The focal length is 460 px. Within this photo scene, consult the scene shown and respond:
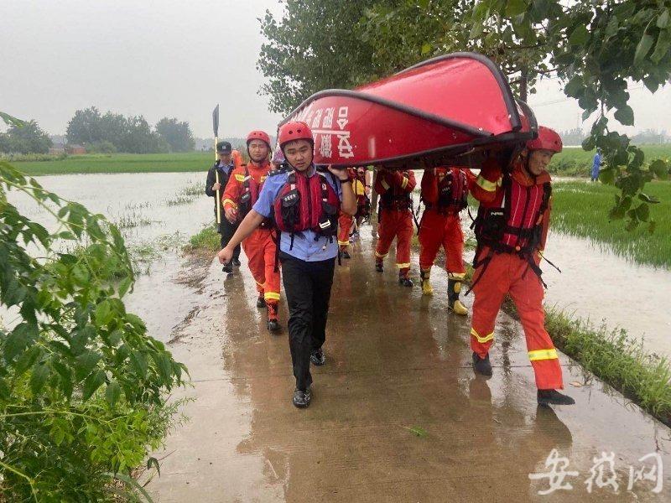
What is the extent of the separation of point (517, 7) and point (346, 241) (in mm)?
5414

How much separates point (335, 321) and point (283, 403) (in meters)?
1.52

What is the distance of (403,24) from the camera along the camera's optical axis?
528cm

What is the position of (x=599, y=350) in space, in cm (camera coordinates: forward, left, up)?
(344, -197, -73)

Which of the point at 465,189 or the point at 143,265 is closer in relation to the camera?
the point at 465,189

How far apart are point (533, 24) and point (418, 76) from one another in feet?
4.23

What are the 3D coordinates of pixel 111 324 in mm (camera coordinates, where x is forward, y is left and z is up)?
(1343, 653, -211)

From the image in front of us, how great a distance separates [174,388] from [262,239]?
1801 millimetres

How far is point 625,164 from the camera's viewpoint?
7.10 ft

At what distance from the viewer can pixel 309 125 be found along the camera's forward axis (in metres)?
3.60

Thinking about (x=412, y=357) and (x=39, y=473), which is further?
(x=412, y=357)

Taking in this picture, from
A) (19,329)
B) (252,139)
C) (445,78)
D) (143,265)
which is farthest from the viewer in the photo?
(143,265)

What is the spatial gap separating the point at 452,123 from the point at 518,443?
1.76 m

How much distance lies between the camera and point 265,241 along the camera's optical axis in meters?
4.51

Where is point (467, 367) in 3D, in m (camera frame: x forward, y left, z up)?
(3.41, -0.98, -0.86)

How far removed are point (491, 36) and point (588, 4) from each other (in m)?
0.59

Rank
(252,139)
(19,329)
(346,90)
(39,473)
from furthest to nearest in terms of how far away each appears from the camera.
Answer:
(252,139), (346,90), (39,473), (19,329)

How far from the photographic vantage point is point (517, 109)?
94.0 inches

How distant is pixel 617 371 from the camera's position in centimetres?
315

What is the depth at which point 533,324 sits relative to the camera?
295 cm

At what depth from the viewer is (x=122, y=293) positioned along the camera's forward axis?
1.29 m

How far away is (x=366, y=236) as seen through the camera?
8859 mm

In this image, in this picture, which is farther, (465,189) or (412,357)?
(465,189)
